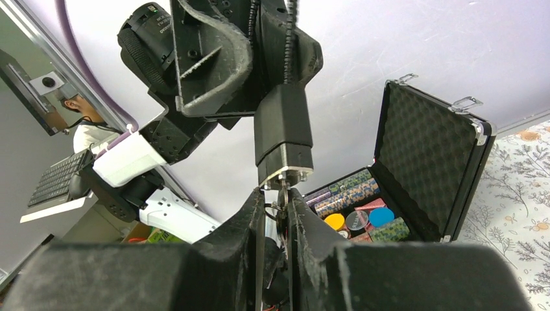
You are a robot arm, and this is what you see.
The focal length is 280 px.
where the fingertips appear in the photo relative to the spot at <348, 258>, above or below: above
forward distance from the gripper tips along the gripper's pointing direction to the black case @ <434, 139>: 24.5 centimetres
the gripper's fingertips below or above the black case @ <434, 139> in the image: below
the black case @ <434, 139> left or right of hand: right
